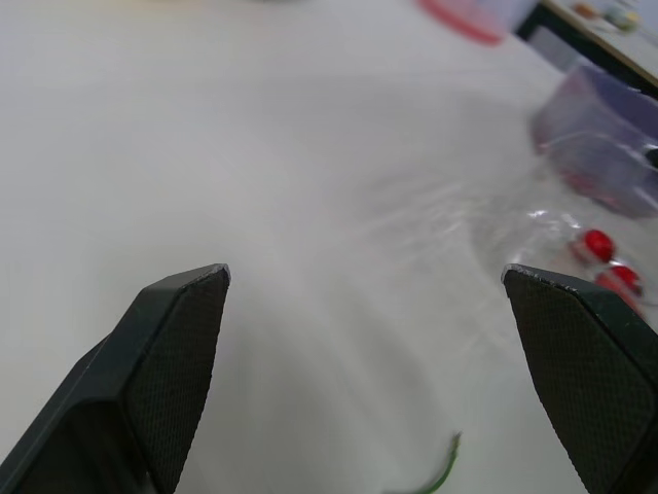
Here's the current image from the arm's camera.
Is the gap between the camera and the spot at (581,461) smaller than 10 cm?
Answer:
Yep.
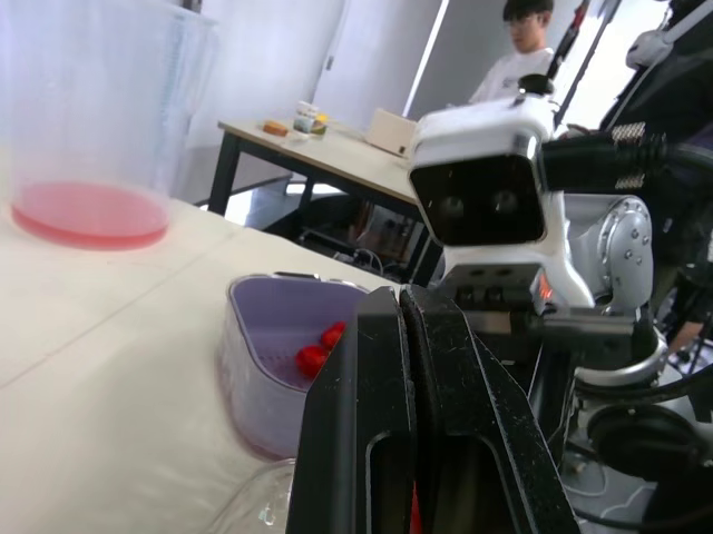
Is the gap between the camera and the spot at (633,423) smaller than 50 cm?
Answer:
Yep.
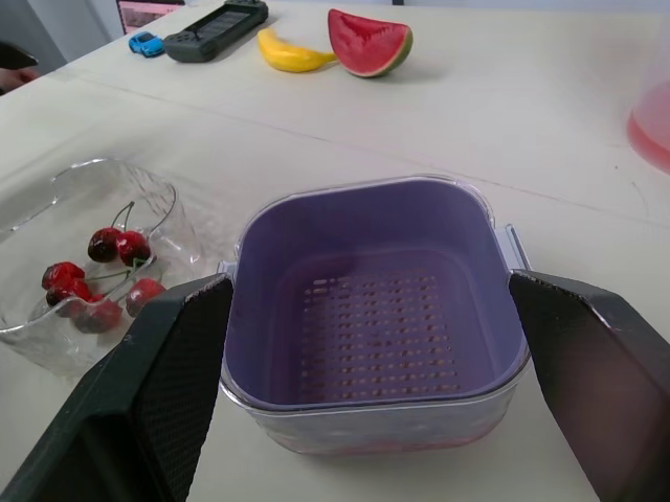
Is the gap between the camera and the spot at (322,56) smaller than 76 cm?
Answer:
Yep.
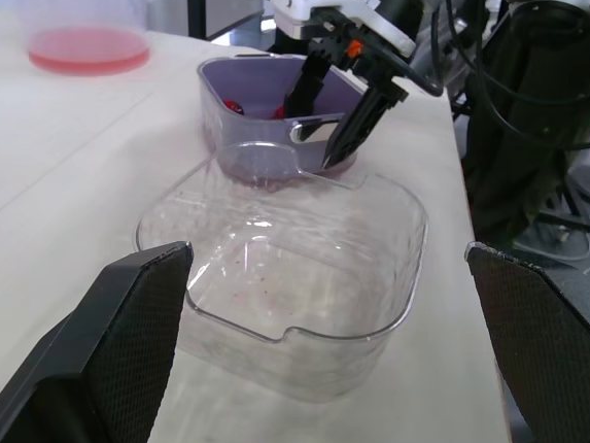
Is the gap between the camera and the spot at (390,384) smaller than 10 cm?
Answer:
Nope.
